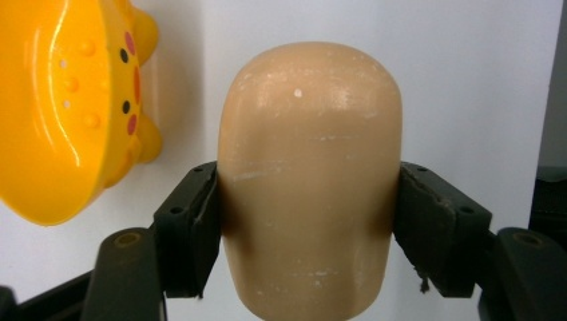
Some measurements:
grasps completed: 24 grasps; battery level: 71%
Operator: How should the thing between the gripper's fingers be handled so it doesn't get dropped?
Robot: Keep a firm, even grip on both sides and lower it gently before letting go.
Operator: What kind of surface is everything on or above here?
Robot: It is a plain, pale whitish-grey surface.
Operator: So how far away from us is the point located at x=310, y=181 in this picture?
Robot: I'd estimate 7.8 cm.
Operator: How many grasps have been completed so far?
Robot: 24 grasps have been completed.
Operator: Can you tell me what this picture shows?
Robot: A black two-fingered gripper holds a smooth, rounded tan object with light scuffs above a pale surface, with a yellow dish-like item at the left.
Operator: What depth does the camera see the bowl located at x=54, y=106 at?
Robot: The bowl located at x=54, y=106 sits about 15.0 cm away.
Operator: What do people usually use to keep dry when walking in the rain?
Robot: An umbrella or a raincoat.
